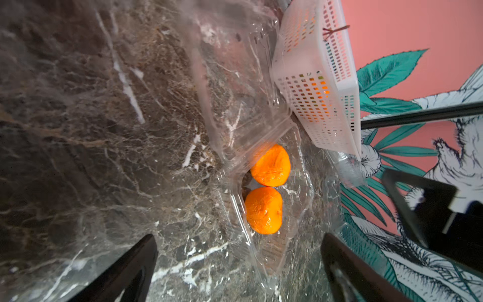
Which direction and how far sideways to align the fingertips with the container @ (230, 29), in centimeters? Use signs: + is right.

-1.0

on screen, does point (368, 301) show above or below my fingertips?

below

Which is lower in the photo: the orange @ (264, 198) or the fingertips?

the fingertips

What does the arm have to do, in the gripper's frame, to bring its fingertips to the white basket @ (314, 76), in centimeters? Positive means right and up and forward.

(12.2, 6.0, 22.2)

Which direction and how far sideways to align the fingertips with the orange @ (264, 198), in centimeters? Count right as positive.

3.4

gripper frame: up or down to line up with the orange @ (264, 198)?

down

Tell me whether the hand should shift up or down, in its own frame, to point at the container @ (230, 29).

up

